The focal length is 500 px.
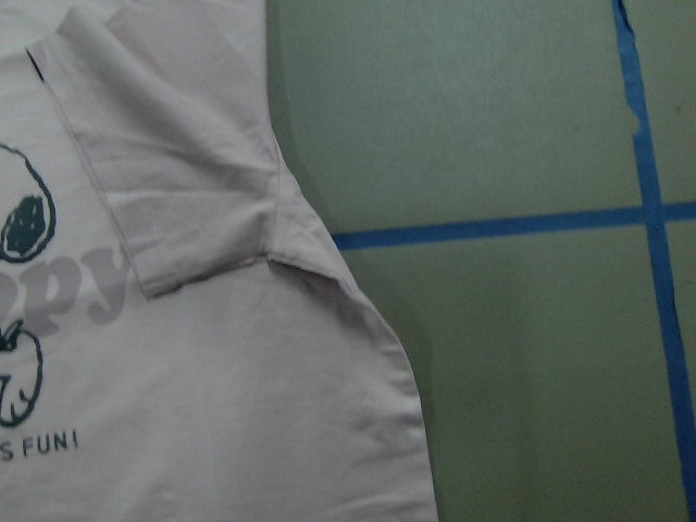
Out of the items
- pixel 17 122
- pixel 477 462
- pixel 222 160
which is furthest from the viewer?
pixel 17 122

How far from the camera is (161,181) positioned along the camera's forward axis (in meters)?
0.29

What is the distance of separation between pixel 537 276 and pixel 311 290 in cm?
12.2

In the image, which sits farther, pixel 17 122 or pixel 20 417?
pixel 17 122

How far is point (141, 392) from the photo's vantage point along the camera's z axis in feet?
0.89

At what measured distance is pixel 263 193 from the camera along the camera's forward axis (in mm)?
274

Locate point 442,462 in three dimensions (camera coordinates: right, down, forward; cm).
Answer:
(4.8, 10.6, 26.1)

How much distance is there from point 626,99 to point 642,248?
0.08 m

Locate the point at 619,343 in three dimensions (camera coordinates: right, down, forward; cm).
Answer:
(14.0, 4.3, 26.1)

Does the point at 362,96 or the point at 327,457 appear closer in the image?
the point at 327,457

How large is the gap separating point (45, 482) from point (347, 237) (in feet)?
0.70

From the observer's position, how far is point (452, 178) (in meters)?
0.28

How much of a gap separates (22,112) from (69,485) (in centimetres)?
22.0

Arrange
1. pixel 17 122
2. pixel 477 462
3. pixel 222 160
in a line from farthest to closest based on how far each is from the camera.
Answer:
pixel 17 122, pixel 222 160, pixel 477 462

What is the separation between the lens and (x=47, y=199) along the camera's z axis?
0.29m

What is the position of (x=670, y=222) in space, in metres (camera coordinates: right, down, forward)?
(0.169, -0.020, 0.265)

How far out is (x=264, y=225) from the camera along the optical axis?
27.2cm

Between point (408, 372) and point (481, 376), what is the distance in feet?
0.12

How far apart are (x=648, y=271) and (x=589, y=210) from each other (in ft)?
0.14

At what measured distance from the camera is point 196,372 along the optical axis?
0.900 feet

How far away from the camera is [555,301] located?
26.6cm

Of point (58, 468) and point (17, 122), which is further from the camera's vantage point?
point (17, 122)

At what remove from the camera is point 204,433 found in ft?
0.89
